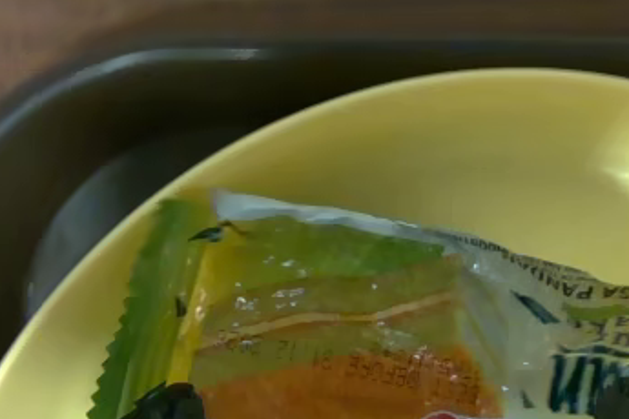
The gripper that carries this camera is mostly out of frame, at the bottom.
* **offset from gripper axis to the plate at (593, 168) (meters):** 0.037 to the right, then 0.030 up
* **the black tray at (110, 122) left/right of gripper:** left
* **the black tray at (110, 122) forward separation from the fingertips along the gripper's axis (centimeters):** 2.9
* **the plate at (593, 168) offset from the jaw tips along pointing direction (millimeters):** 30
